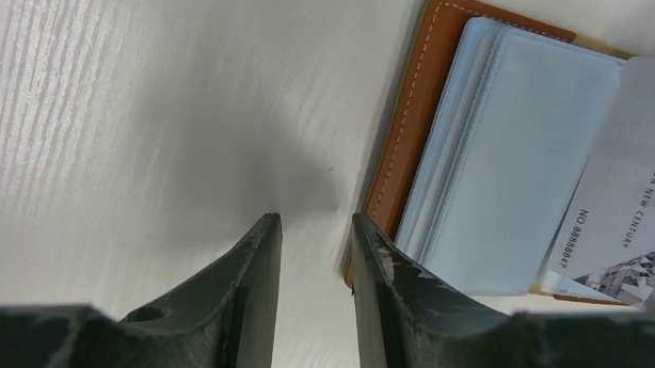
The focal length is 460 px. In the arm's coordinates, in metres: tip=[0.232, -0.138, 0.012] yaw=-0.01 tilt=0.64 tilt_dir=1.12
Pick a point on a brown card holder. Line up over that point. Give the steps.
Brown card holder: pixel (450, 9)
Where the gripper would land: (310, 217)
Offset right in the picture: about 0.044 m
Offset up in the picture: about 0.066 m
Picture right, in the arm's axes = (cos(yaw), sin(yaw)) = (cos(-0.01), sin(-0.01)) = (1.000, -0.010)
Picture up, in the arm's axes = (-sin(yaw), cos(yaw)) = (0.010, 1.000)
Move = offset right * picture right + offset up * picture up = 0.044 * (1.000, -0.010) + 0.066 * (0.010, 1.000) = (0.045, 0.066) m
Target = tip + move = (0.232, -0.138) + (0.045, 0.066) = (0.277, -0.072) m
Length of the move = sqrt(0.045^2 + 0.066^2) = 0.080 m
Lined up before moving (within 0.02 m)? 0.080 >= 0.02, so no
